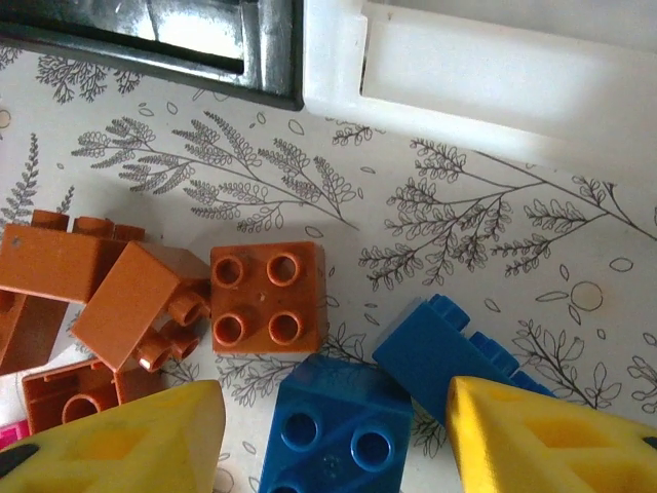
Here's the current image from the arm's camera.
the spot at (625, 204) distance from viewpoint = 0.121 metres
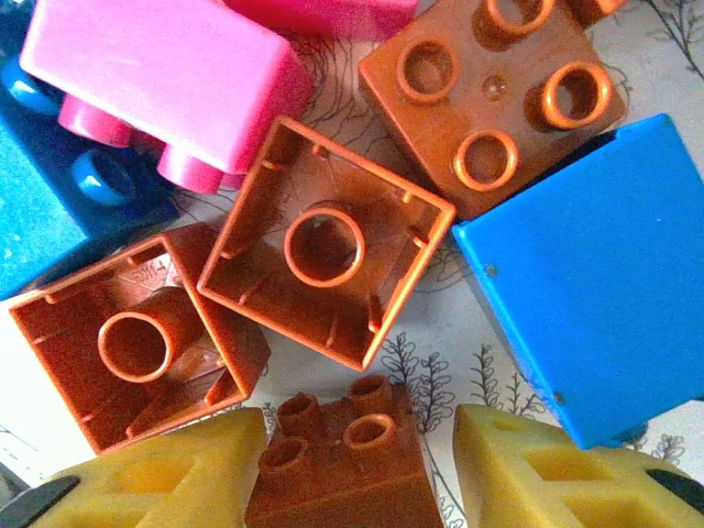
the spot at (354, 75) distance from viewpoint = 0.085 metres
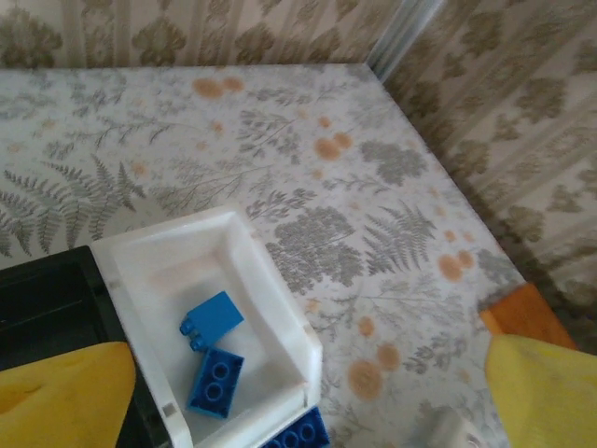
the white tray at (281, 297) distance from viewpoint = 0.290 metres
